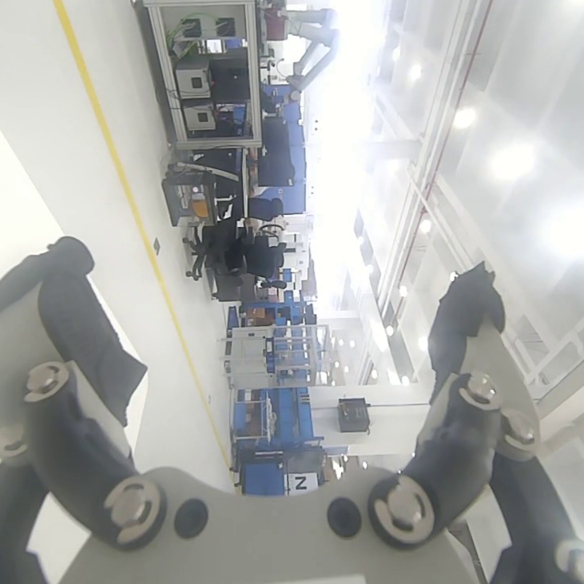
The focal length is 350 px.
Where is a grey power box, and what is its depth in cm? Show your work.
Position in the image: (192, 72)
Endpoints: (191, 58), (194, 98)
Span in the image = √((194 − 191)² + (98 − 58)²) = 40 px
Actual span ≈ 35.7 cm
Distance = focal length × actual span ÷ span in the image = 350 × 35.7 ÷ 40 = 312.4 cm
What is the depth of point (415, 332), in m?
7.251
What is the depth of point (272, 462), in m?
6.169
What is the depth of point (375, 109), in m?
6.859
